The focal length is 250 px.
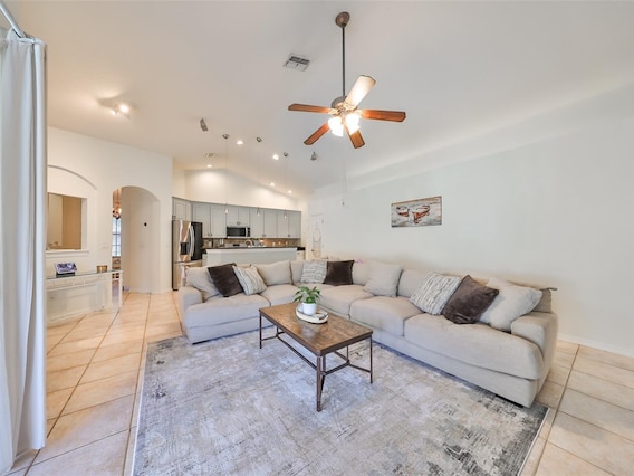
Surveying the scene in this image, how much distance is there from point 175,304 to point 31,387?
11.1ft

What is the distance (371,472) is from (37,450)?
6.28ft

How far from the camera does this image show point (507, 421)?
165cm

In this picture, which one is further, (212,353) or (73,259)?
(73,259)

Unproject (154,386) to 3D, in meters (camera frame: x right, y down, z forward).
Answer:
(-1.34, 1.22, 2.05)

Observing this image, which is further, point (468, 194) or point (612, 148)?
point (468, 194)

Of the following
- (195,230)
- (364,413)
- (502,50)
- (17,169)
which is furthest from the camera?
(195,230)

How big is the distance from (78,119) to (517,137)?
6.23 metres

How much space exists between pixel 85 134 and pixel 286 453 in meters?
5.46

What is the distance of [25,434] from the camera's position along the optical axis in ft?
4.59

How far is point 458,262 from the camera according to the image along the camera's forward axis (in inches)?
151

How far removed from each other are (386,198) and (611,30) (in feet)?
10.6

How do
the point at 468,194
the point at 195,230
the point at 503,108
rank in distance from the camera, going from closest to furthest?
1. the point at 503,108
2. the point at 468,194
3. the point at 195,230

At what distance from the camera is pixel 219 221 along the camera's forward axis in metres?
7.44

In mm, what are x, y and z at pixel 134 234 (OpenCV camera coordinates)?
(-4309, -98, 5836)

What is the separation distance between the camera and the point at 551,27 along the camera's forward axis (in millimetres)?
2116

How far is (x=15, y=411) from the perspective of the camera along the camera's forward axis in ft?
4.35

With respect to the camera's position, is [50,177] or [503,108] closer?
[503,108]

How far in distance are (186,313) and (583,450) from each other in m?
3.34

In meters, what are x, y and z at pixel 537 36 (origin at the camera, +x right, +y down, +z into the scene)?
(1.99, -1.82, 2.20)

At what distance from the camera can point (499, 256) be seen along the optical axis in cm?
338

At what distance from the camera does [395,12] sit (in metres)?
2.19

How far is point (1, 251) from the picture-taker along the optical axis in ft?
4.07
